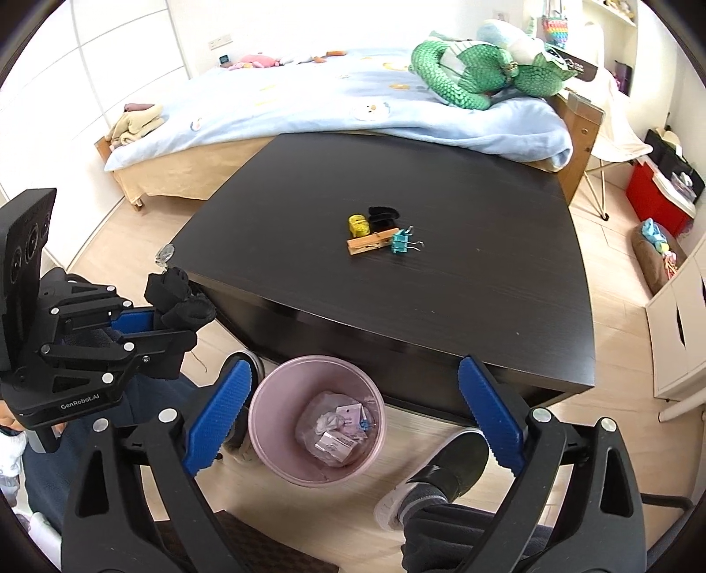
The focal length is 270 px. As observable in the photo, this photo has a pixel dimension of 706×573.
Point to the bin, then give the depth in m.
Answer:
[283, 459], 0.374 m

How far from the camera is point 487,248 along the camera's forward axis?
286 mm

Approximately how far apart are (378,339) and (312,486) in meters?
0.248

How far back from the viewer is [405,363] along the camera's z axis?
341mm

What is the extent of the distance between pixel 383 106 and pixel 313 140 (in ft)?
0.526

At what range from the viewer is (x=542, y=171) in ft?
1.241

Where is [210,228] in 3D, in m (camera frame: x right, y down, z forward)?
(-0.213, -0.085, 0.362)

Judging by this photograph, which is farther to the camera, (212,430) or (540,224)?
(540,224)

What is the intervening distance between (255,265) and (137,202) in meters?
1.429

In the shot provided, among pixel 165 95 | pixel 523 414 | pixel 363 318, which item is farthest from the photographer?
pixel 165 95

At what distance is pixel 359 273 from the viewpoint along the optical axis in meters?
0.283

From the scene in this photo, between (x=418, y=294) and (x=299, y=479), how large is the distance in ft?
1.007

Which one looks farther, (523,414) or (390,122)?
(390,122)

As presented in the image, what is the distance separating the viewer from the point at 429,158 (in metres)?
0.411

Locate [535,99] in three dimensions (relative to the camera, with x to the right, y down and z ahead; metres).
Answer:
(0.405, -0.414, 0.391)

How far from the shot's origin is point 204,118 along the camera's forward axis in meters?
0.606

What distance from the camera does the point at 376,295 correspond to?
0.267 m

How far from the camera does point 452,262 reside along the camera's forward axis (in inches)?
10.98
